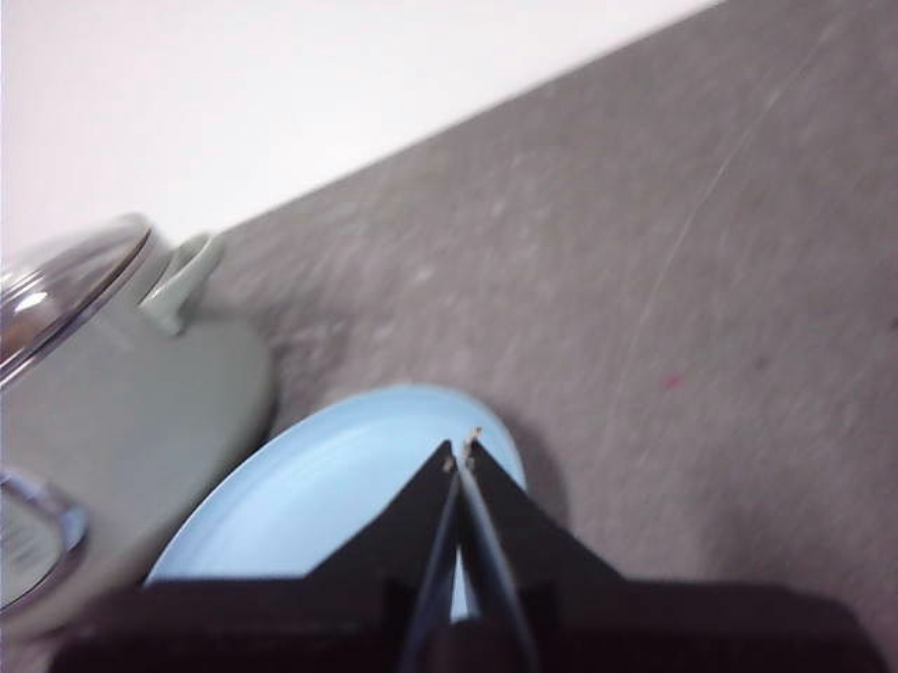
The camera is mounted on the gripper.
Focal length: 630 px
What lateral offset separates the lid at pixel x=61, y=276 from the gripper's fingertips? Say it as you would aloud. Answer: Left twenty-eight centimetres.
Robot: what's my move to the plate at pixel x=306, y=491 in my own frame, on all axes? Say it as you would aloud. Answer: Left eight centimetres, down thirteen centimetres, forward seventeen centimetres.
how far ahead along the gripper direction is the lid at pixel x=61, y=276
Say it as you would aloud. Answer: Thirty-one centimetres.
